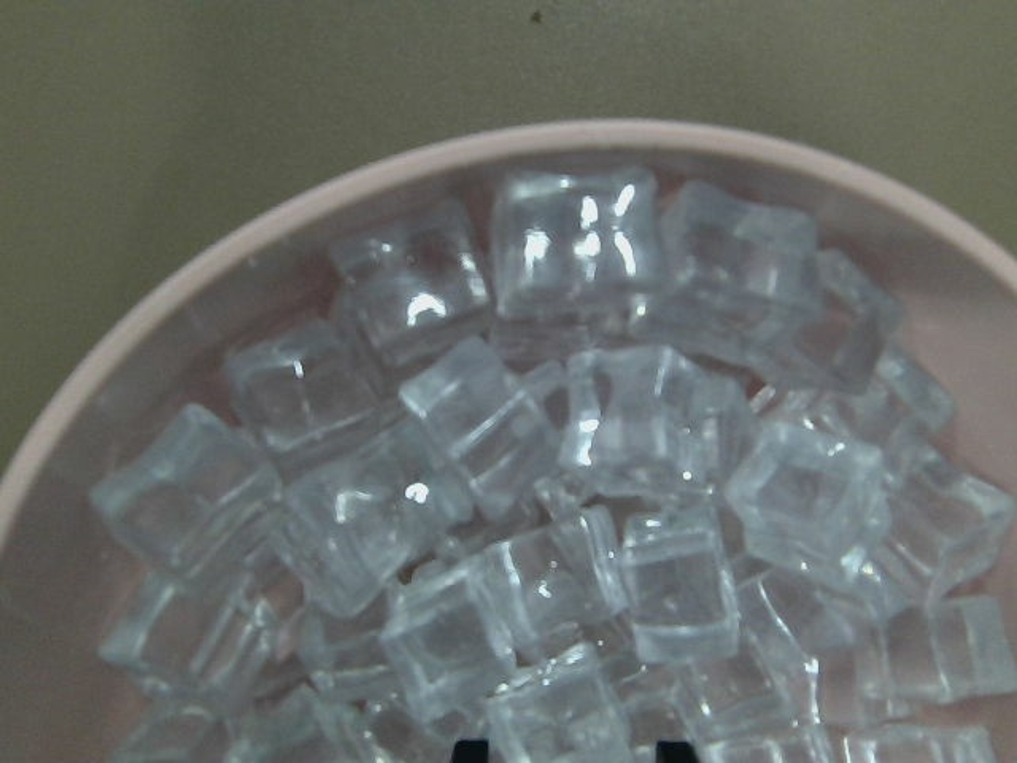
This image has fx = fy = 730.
Prompt: what is distance of the ice at column 676, row 573 to the camera
Answer in a sentence.
Response: The depth at the ice at column 676, row 573 is 15 cm.

Prompt: open gripper how much for the ice at column 676, row 573? Answer in a sentence.
Response: A grasp on the ice at column 676, row 573 requires a jaw opening of about 2 cm.

